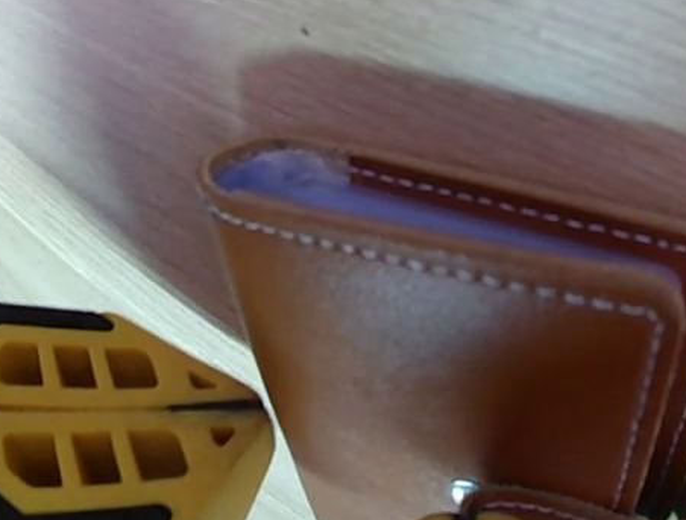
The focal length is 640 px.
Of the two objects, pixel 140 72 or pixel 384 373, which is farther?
pixel 140 72

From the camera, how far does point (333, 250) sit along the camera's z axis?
0.084 m

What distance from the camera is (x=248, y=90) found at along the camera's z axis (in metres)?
0.100

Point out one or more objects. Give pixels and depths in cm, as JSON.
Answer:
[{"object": "pale grey-blue credit card", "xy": [287, 176], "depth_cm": 9.3}, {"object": "brown snap strap", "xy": [592, 519], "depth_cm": 8.2}]

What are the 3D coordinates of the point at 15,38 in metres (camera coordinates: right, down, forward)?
(-0.089, -0.055, 0.143)

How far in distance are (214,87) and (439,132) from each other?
4.3 cm

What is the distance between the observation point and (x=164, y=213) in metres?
0.137

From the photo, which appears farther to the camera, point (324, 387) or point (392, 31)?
point (324, 387)

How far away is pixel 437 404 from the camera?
0.090 meters

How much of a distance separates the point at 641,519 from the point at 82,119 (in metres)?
0.139

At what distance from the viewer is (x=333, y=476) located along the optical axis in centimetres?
12.5

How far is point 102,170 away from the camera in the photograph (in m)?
0.145

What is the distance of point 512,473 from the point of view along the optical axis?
90 mm

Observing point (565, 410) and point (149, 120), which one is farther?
point (149, 120)

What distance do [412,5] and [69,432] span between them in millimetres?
86

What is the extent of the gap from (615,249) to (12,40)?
0.503 feet

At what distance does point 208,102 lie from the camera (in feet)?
0.353

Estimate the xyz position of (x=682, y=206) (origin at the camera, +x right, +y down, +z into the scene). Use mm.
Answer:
(39, -6, 67)
